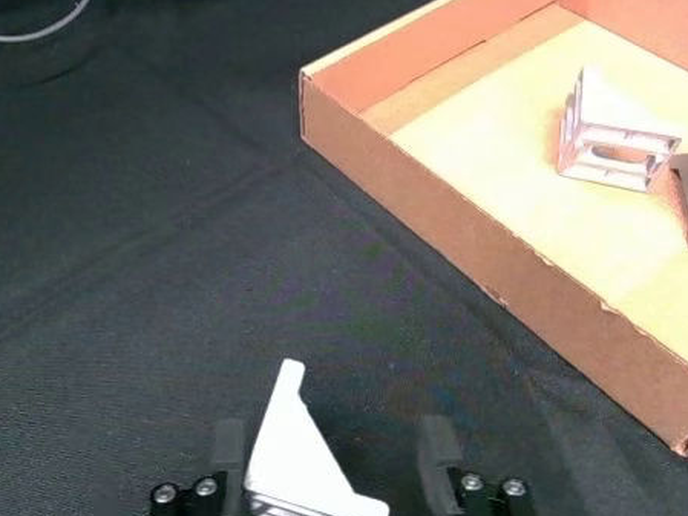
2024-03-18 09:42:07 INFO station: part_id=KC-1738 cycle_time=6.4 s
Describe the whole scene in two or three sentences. A pale, triangular bracket-like part sits between two dark gripper fingers at the bottom of the view, over a black cloth surface. To the upper right is a shallow open cardboard box with a similar silvery-white bracket inside. Part of a light-coloured cable shows in the top left corner.
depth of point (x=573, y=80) Roughly 32.6 centimetres.
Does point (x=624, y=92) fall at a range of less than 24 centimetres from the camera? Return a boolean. false
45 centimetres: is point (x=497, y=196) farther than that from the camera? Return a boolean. false
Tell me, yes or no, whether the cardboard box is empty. No, there is a silvery-white bracket-like part inside the box.
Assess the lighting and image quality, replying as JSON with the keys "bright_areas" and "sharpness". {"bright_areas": "overexposed on the pale parts and box floor", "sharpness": "somewhat soft"}
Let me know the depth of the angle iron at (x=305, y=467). I'd say 16.5 centimetres.
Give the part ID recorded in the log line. The part ID in the log line is KC-1738.
